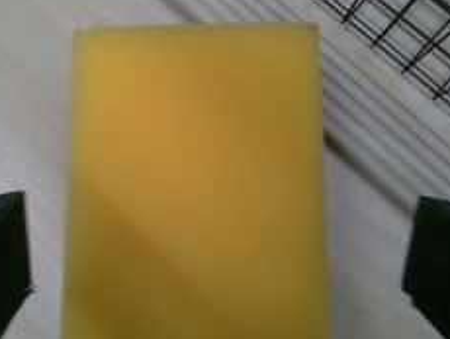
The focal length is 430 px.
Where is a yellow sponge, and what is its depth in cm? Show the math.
Location: (196, 302)
Edge pixels: (69, 218), (323, 218)
Size in the image = 323 - 69 = 254 px
Real size ≈ 6.6 cm
Distance from the camera = focal length * real size / size in the image = 430 * 6.6 / 254 = 11.2 cm
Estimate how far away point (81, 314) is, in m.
0.109
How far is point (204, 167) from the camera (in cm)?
11.2
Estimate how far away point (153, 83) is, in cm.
11.6
